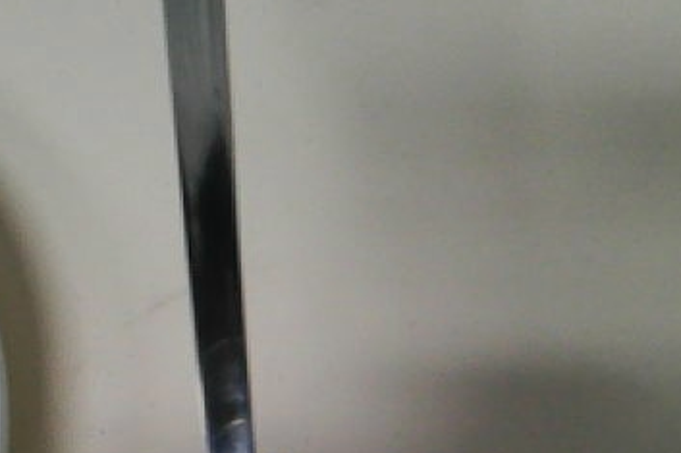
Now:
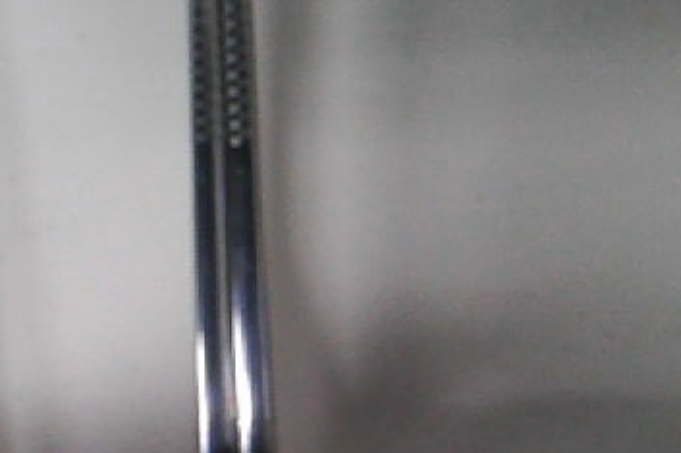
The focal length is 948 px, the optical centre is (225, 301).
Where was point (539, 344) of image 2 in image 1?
[636, 365]
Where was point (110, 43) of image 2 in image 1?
[334, 142]
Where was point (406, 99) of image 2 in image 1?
[543, 189]
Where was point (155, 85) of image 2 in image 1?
[363, 171]
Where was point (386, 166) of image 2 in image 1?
[527, 234]
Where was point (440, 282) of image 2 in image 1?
[563, 317]
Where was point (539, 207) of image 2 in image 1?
[638, 268]
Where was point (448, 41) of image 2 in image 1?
[575, 151]
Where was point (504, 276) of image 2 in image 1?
[611, 315]
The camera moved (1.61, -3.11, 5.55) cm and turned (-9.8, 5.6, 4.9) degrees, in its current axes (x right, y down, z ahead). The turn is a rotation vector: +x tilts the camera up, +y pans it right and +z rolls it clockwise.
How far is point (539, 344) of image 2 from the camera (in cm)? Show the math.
Match in image 1: (636, 365)
Lens distortion: small
Without the rotation = (636, 365) rotated by (9.8, -5.6, -4.9) degrees = (529, 173)
Shift in y = 173 − 344 = -171 px
Pixels from centre = 173 − 301 = -128 px
Depth = (focal length × move down − pixels from centre × move ahead) / shift = (948 × (-3.11) − (-128) × 5.55) / (-171) = (-2948.28 − (-710.4)) / (-171) = -2237.88 / (-171) = 13.1 cm
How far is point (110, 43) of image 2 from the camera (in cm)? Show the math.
Match in image 1: (334, 142)
Lens distortion: small
Without the rotation = (334, 142) rotated by (9.8, -5.6, -4.9) degrees = (222, -35)
Shift in x = 222 − 110 = 112 px
Pixels from centre = 222 − 225 = -3 px
Depth = (focal length × move right − pixels from centre × move ahead) / shift = (948 × 1.61 − (-3) × 5.55) / 112 = (1526.28 − (-16.65)) / 112 = 1542.93 / 112 = 13.8 cm
